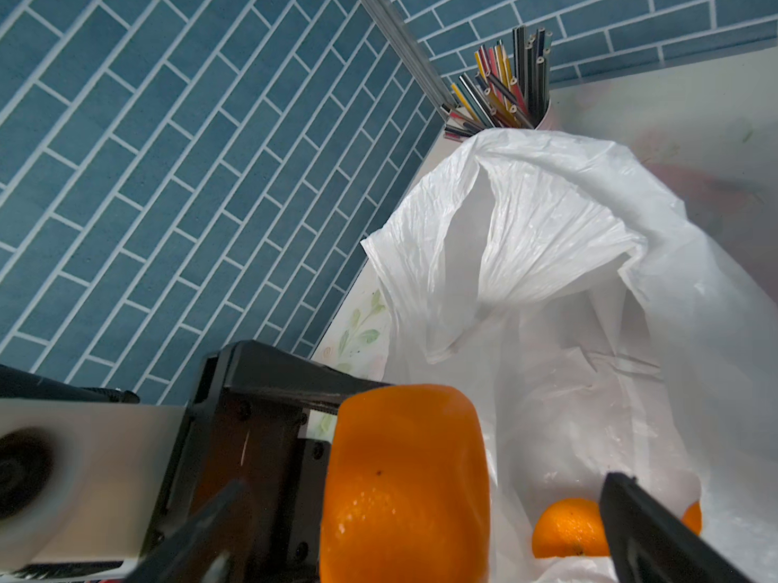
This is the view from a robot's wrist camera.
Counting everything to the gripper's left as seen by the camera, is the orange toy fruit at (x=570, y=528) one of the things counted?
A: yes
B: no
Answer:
B: no
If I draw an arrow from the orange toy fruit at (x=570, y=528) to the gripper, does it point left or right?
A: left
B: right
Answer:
A: left
